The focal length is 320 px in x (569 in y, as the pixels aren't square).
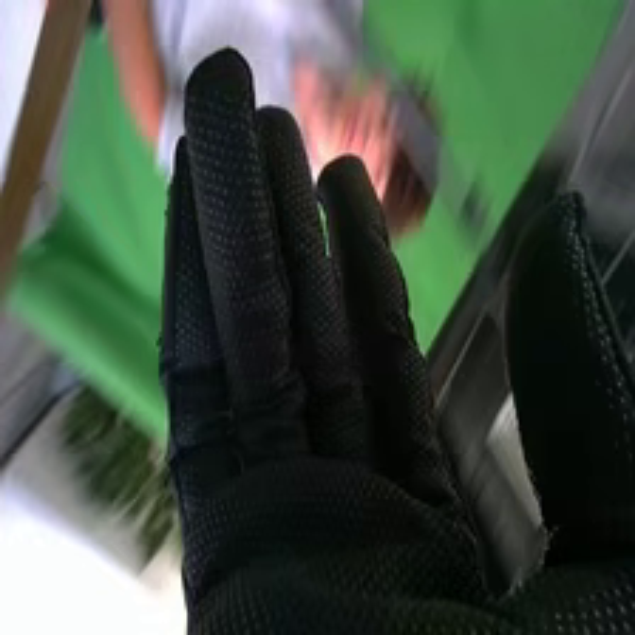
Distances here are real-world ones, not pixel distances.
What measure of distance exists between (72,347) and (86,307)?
0.10m

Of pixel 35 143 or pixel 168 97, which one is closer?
pixel 35 143

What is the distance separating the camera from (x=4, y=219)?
359 mm

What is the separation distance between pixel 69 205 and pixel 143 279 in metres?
0.29

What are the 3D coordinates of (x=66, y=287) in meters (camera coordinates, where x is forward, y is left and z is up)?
(1.224, 0.979, 0.060)

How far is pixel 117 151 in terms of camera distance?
1.13m

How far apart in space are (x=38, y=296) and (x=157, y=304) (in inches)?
16.29

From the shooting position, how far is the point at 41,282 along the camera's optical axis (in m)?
1.20

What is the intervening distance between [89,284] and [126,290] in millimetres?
138

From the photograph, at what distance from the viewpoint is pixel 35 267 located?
3.939ft

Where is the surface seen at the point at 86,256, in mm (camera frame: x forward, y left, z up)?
(1244, 917, 129)

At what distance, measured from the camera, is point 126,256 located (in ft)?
4.09

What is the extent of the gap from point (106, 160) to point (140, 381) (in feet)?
1.55

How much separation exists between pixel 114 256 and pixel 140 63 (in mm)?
806

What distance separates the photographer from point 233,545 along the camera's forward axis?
74 millimetres

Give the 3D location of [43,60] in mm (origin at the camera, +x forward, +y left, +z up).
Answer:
(322, 280, 145)

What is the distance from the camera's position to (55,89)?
13.90 inches

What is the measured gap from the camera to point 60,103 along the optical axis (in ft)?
1.23

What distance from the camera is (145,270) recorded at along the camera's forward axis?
126.1cm
